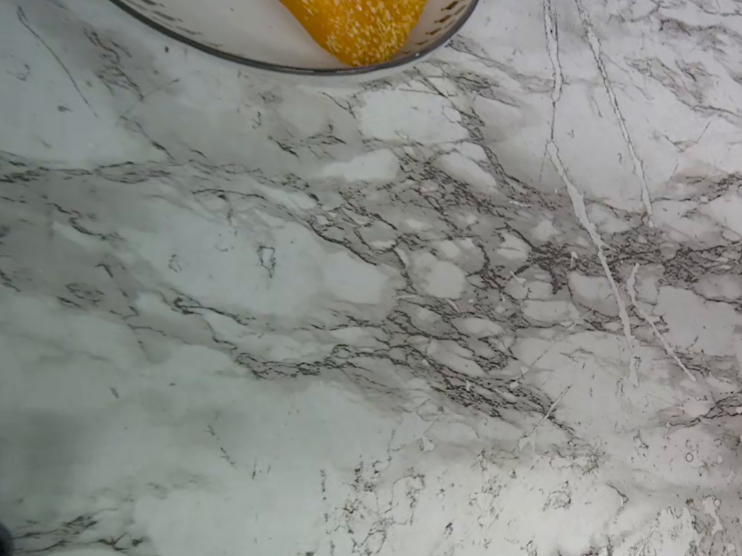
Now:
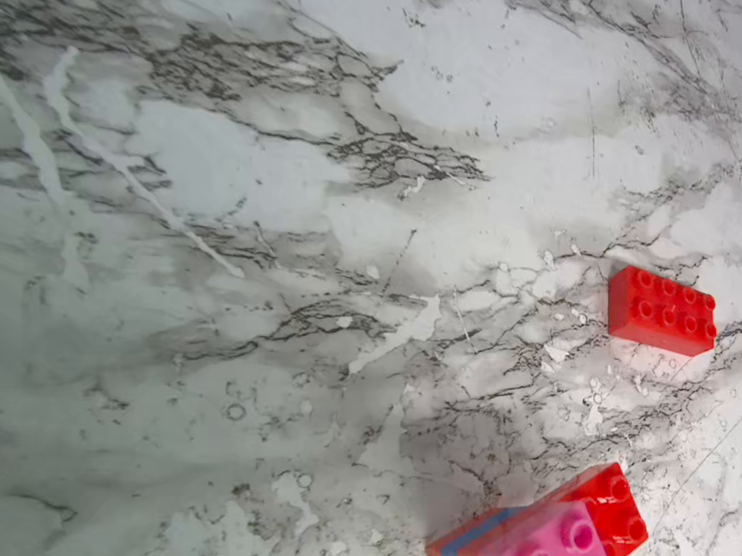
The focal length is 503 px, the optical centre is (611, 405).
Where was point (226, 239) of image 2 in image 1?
[689, 360]
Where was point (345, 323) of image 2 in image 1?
[739, 411]
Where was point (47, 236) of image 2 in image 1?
[624, 358]
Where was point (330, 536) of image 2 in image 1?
[727, 539]
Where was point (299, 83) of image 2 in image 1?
[724, 268]
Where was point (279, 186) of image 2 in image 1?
[712, 329]
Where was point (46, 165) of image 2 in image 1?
[626, 323]
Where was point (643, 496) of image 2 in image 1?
out of view
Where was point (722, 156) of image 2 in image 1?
out of view
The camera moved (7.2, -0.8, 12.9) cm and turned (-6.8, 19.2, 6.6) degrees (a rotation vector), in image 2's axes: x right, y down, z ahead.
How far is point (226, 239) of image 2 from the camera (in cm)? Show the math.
Same point in image 1: (689, 360)
Lens distortion: small, but non-square pixels can throw off triangulation
Estimated depth ≈ 17.3 cm
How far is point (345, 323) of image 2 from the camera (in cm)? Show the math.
Same point in image 1: (739, 411)
Lens distortion: small
Without the rotation = (739, 411) rotated by (6.8, -19.2, -6.6) degrees = (565, 346)
Shift in x = 565 − 345 = 220 px
Pixels from centre = 565 − 611 = -46 px
Depth = (focal length × move right − pixels from centre × move ahead) / shift = (503 × 7.2 − (-46) × 12.9) / 220 = (3621.6 − (-593.4)) / 220 = 4215 / 220 = 19.2 cm
